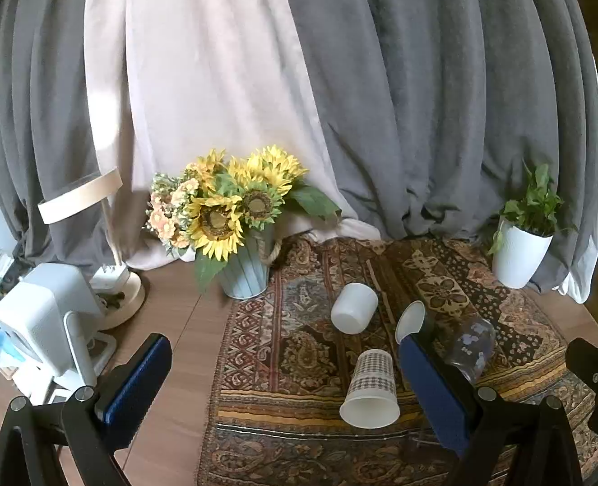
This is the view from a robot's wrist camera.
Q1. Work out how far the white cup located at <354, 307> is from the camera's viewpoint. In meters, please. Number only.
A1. 0.418

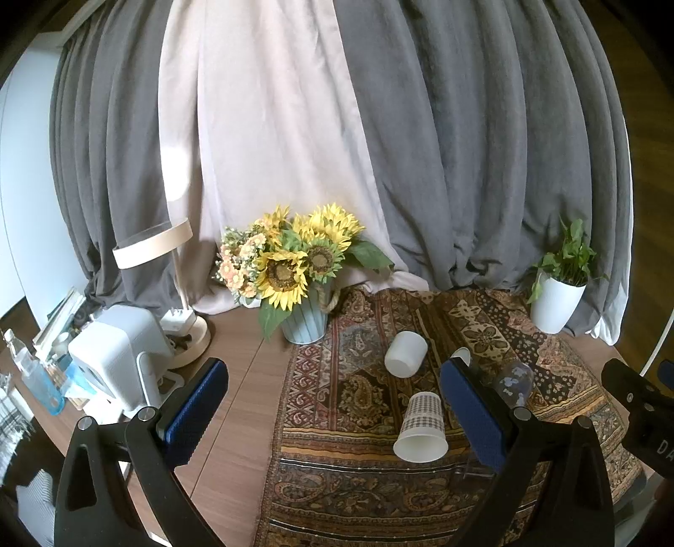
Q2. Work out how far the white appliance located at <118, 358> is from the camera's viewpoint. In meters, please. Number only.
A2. 0.272

